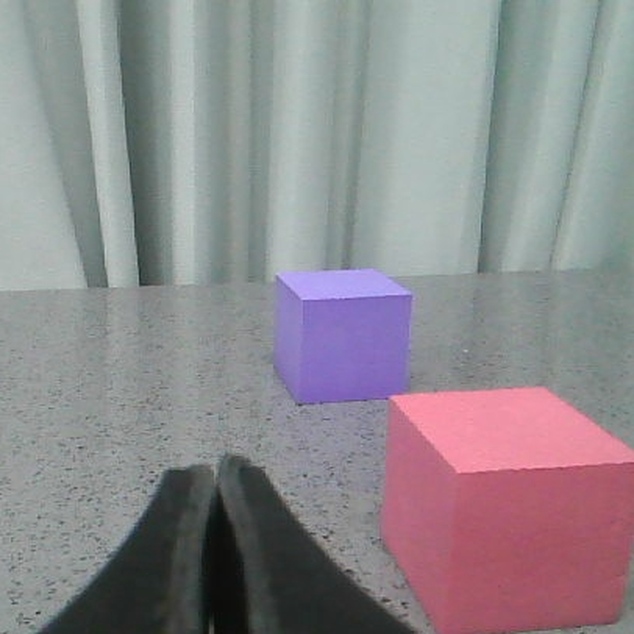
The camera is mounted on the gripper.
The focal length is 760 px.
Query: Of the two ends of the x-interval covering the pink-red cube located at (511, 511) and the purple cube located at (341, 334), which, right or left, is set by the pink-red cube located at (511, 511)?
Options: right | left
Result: right
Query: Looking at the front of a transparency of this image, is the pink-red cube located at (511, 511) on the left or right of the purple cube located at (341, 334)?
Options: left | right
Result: right
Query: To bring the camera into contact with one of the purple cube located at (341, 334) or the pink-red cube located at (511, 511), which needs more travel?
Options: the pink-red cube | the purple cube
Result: the purple cube
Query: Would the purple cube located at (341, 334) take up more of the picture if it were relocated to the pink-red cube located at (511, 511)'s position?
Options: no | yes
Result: yes
